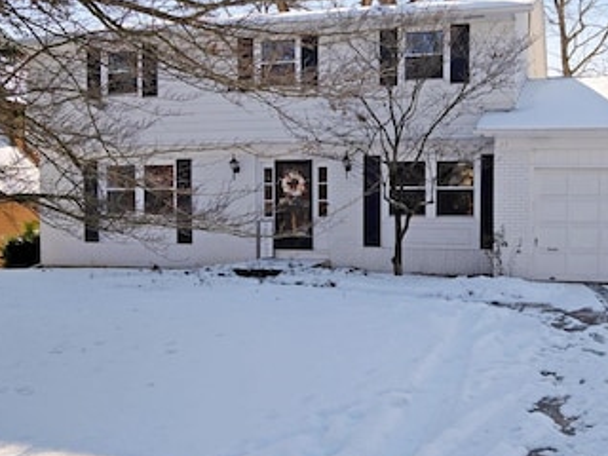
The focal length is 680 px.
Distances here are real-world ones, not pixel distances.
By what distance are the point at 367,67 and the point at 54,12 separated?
6.68 ft

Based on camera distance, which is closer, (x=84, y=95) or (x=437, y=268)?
(x=84, y=95)

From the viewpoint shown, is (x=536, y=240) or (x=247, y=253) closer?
(x=536, y=240)

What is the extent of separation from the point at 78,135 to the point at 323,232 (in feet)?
29.9

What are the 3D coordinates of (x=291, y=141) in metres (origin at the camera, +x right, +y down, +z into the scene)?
(-0.20, -1.72, 13.80)

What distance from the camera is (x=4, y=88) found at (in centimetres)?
450

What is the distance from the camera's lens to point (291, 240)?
555 inches

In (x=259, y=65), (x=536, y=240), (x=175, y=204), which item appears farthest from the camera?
(x=536, y=240)

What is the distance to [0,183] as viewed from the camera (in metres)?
5.06

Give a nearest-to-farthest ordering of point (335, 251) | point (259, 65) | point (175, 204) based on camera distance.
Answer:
point (259, 65) < point (175, 204) < point (335, 251)

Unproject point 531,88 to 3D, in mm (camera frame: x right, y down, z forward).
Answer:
(4625, -2855, 13335)

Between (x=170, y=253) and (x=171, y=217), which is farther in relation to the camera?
(x=170, y=253)

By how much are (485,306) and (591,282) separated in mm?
3875

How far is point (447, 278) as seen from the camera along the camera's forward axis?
11.6m

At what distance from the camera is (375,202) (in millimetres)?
13220

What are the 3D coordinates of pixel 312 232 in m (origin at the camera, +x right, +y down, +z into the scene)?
(0.21, 0.10, 13.89)

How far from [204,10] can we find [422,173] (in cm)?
887

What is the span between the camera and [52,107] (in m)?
4.75

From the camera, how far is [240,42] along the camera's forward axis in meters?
4.60

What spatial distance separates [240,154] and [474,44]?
203 inches

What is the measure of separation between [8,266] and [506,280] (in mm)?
11754

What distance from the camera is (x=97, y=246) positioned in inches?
605

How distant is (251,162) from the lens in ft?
46.3
